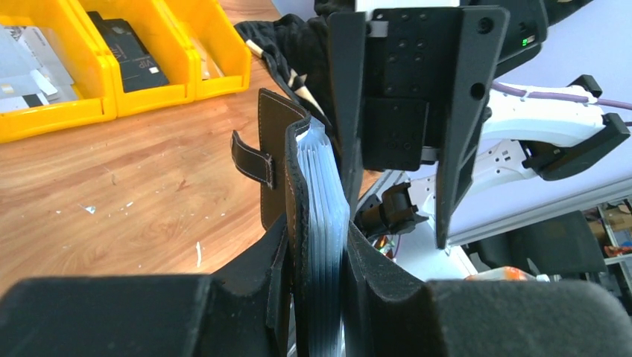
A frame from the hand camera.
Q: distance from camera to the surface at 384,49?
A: About 18.6 centimeters.
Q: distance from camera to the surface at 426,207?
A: About 57.1 centimeters.
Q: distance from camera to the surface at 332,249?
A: About 9.6 centimeters.
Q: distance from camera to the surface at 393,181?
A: About 81.6 centimeters.
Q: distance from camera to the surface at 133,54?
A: About 45.7 centimeters.
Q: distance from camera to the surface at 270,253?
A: About 9.8 centimeters.
